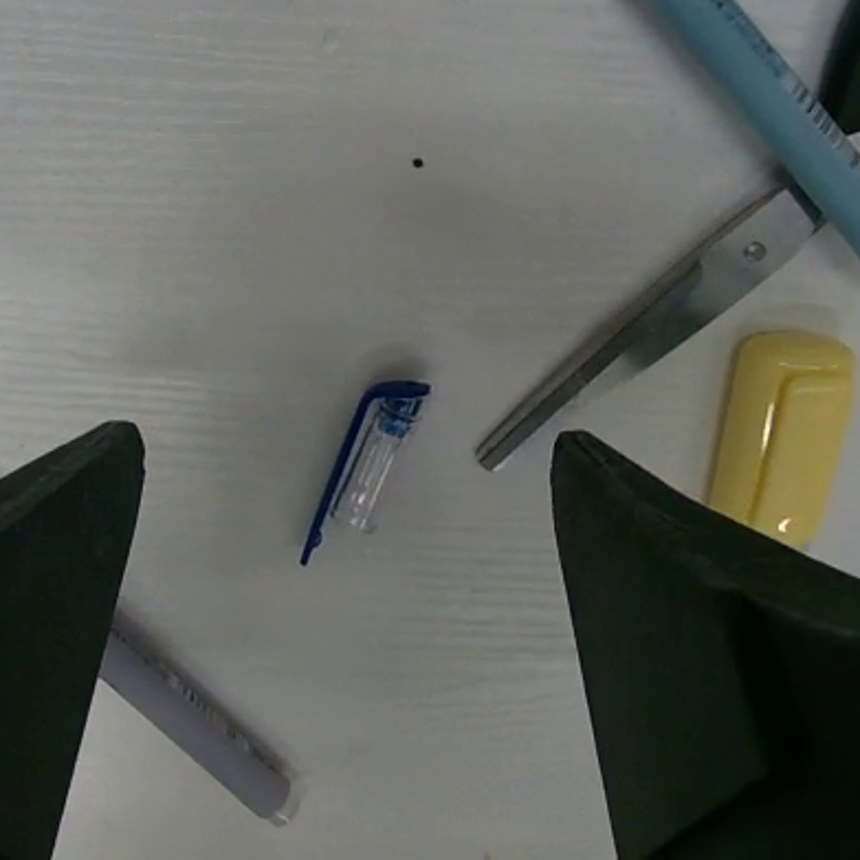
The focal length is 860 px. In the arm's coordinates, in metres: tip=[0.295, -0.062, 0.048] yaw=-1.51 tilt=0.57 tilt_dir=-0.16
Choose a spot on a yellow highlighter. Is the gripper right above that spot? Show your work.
Yellow highlighter: at (784, 432)
Spot straight below the gripper: (328, 377)
Error right in the image ~ 0.094 m
Error up in the image ~ -0.010 m
Image right, in the arm's axes = (cos(yaw), sin(yaw)) = (cos(-1.51), sin(-1.51)) = (0.061, -0.998)
Image up, in the arm's axes = (-sin(yaw), cos(yaw)) = (0.998, 0.061)
Move = error right * image right + error up * image up = 0.094 * (0.061, -0.998) + (-0.010) * (0.998, 0.061) = (-0.004, -0.094) m
Target = tip + move = (0.295, -0.062) + (-0.004, -0.094) = (0.291, -0.156) m
Length of the move = sqrt((-0.004)**2 + (-0.094)**2) = 0.094 m
Lined up (within 0.02 m)? 0.094 >= 0.02, so no
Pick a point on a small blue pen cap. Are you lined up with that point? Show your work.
Small blue pen cap: at (370, 460)
Spot straight below the gripper: (328, 377)
Error right in the image ~ 0.009 m
Error up in the image ~ -0.020 m
Image right, in the arm's axes = (cos(yaw), sin(yaw)) = (cos(-1.51), sin(-1.51)) = (0.061, -0.998)
Image up, in the arm's axes = (-sin(yaw), cos(yaw)) = (0.998, 0.061)
Move = error right * image right + error up * image up = 0.009 * (0.061, -0.998) + (-0.020) * (0.998, 0.061) = (-0.019, -0.010) m
Target = tip + move = (0.295, -0.062) + (-0.019, -0.010) = (0.276, -0.072) m
Length of the move = sqrt((-0.019)**2 + (-0.010)**2) = 0.021 m
Lined up (within 0.02 m)? 0.021 >= 0.02, so no
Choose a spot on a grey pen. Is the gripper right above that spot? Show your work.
Grey pen: at (194, 740)
Spot straight below the gripper: (328, 377)
Error right in the image ~ -0.034 m
Error up in the image ~ -0.090 m
Image right, in the arm's axes = (cos(yaw), sin(yaw)) = (cos(-1.51), sin(-1.51)) = (0.061, -0.998)
Image up, in the arm's axes = (-sin(yaw), cos(yaw)) = (0.998, 0.061)
Move = error right * image right + error up * image up = -0.034 * (0.061, -0.998) + (-0.090) * (0.998, 0.061) = (-0.092, 0.028) m
Target = tip + move = (0.295, -0.062) + (-0.092, 0.028) = (0.203, -0.034) m
Length of the move = sqrt((-0.092)**2 + 0.028**2) = 0.096 m
Lined up (within 0.02 m)? 0.096 >= 0.02, so no
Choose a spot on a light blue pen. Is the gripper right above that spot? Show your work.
Light blue pen: at (746, 36)
Spot straight below the gripper: (328, 377)
Error right in the image ~ 0.071 m
Error up in the image ~ 0.068 m
Image right, in the arm's axes = (cos(yaw), sin(yaw)) = (cos(-1.51), sin(-1.51)) = (0.061, -0.998)
Image up, in the arm's axes = (-sin(yaw), cos(yaw)) = (0.998, 0.061)
Move = error right * image right + error up * image up = 0.071 * (0.061, -0.998) + 0.068 * (0.998, 0.061) = (0.072, -0.067) m
Target = tip + move = (0.295, -0.062) + (0.072, -0.067) = (0.367, -0.129) m
Length of the move = sqrt(0.072**2 + (-0.067)**2) = 0.098 m
Lined up (within 0.02 m)? 0.098 >= 0.02, so no
